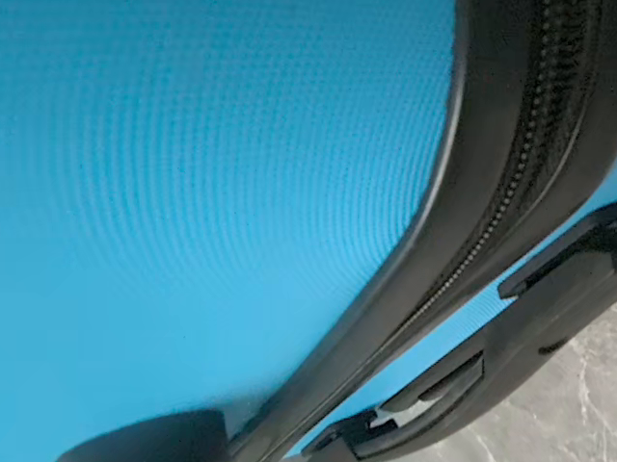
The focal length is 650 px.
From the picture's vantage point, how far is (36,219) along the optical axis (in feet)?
0.25

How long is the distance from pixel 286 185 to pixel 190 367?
3.1 cm

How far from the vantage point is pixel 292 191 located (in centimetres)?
8.0

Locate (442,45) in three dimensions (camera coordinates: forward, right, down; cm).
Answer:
(7.4, 1.5, -2.0)

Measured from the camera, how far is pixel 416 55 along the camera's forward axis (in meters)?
0.07

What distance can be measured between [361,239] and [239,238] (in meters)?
0.01

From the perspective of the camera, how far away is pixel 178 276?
0.280 ft

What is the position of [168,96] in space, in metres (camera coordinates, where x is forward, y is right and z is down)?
(0.071, -0.012, -0.012)

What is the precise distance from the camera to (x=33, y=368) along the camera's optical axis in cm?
9.2

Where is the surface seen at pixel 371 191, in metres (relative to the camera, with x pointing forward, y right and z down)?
(0.082, 0.008, -0.005)

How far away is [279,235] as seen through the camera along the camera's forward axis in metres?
0.08

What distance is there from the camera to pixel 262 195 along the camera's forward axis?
8.0 centimetres

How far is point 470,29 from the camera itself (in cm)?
7.2

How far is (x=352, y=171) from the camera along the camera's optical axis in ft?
0.26
